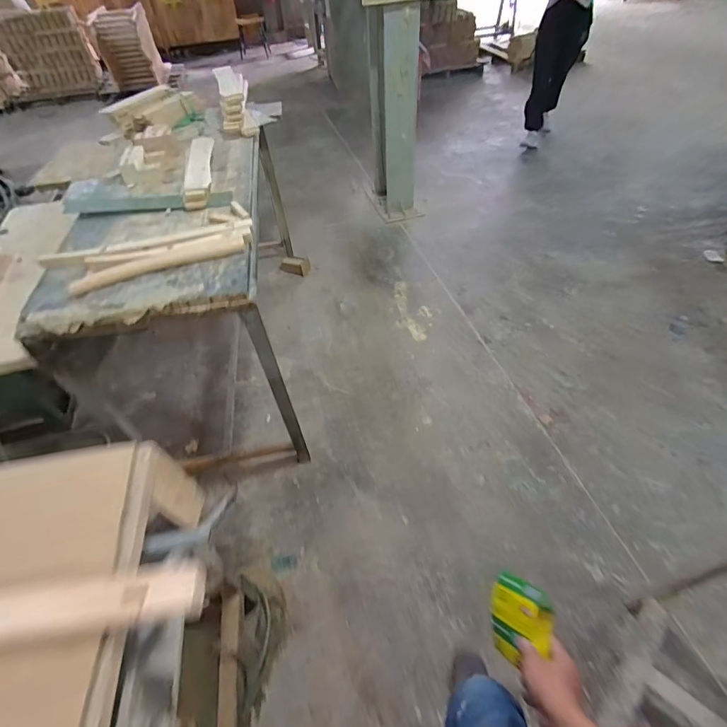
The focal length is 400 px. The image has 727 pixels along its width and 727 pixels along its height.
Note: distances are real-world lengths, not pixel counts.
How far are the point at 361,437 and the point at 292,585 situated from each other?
24.72 inches

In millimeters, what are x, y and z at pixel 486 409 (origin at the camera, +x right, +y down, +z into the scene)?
(541, 203, 1763)

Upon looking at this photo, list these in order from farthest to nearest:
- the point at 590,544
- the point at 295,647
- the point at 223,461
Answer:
the point at 223,461, the point at 590,544, the point at 295,647

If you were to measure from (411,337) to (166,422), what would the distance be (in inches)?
49.73

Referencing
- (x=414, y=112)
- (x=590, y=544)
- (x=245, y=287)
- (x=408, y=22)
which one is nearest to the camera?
(x=245, y=287)

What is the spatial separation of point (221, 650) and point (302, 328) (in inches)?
58.29

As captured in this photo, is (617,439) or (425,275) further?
(425,275)

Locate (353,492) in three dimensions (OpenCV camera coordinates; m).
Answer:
(-0.040, 0.503, 1.567)

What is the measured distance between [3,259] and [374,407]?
149.7 cm

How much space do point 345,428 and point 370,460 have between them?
0.176 meters

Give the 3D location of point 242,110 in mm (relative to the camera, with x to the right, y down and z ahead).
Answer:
(-486, -1019, 1620)

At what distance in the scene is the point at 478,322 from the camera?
2163mm

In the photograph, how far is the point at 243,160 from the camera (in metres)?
1.549

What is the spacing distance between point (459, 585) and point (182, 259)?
1.328 meters

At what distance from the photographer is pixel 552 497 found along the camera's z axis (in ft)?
4.936

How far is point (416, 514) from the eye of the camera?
1487 millimetres

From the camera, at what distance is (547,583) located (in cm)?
134.4

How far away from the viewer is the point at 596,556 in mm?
1364

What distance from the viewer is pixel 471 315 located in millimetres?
2180

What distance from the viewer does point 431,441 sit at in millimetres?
1710

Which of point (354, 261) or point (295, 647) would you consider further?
point (354, 261)

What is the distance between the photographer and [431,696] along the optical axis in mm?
1156

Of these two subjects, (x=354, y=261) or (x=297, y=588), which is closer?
(x=297, y=588)
